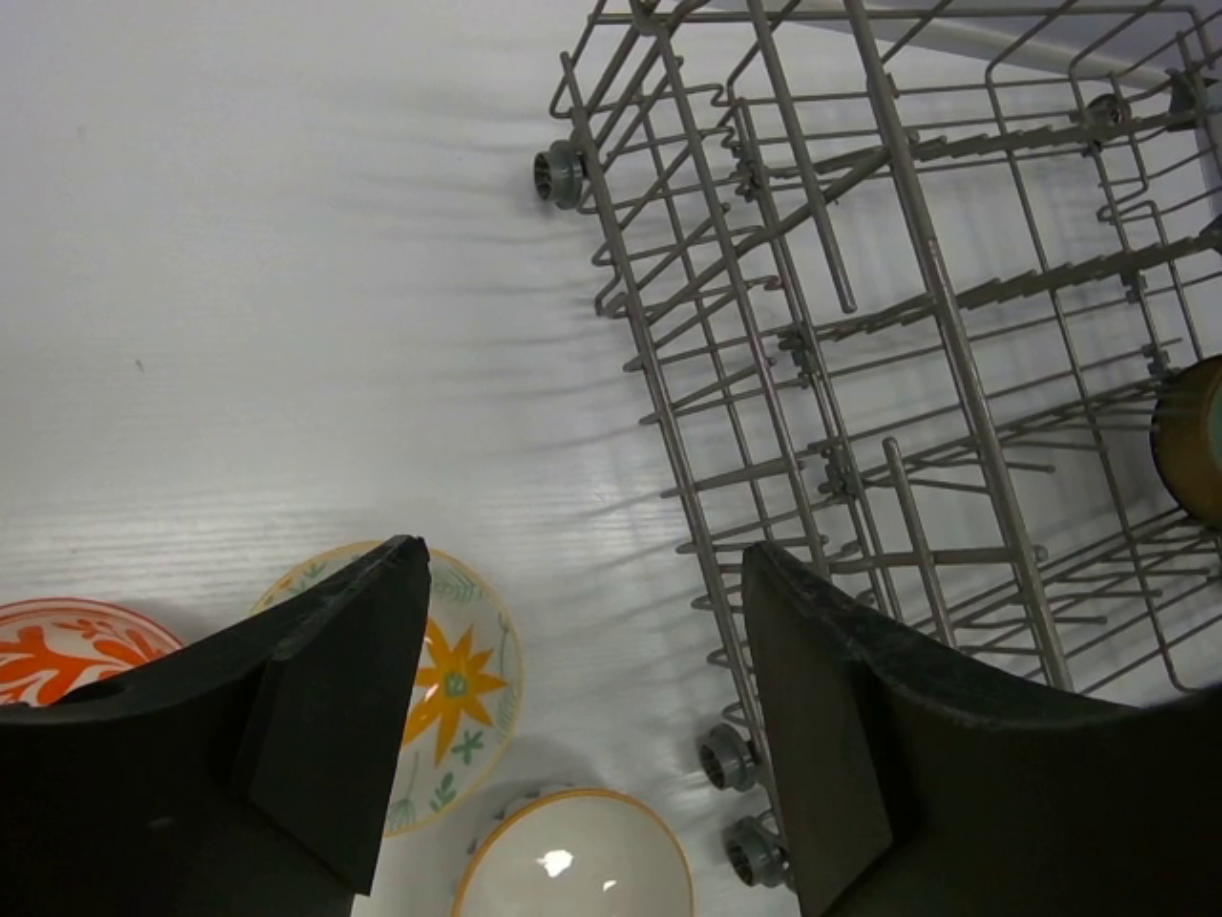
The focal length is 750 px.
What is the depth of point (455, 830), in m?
0.36
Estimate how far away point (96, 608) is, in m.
0.28
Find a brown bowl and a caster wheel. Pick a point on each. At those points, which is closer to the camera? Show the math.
Brown bowl: pixel (1186, 440), depth ~ 46.2 cm
Caster wheel: pixel (558, 167), depth ~ 39.4 cm
Depths: 39.4 < 46.2
Closer: caster wheel
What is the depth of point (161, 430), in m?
0.34
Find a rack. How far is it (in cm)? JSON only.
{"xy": [766, 190], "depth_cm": 43.6}
